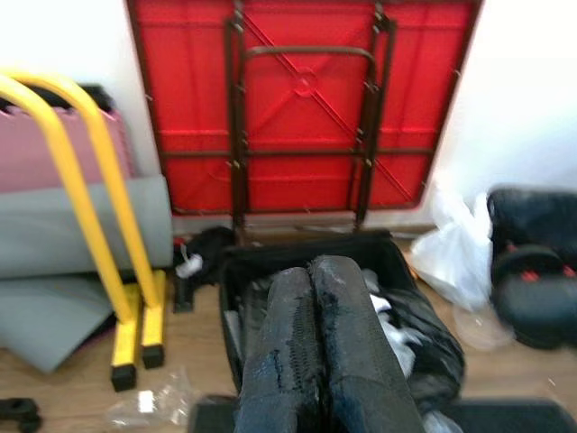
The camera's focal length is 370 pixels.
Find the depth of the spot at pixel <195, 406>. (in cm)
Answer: 82.9 cm
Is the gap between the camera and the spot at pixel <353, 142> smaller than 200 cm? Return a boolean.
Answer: true
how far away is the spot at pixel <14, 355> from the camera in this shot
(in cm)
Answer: 91.8 cm
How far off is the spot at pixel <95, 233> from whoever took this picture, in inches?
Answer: 30.8 in
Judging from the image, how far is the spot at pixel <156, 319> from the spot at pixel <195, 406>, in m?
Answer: 0.245 m
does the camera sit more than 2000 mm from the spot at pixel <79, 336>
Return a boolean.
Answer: false
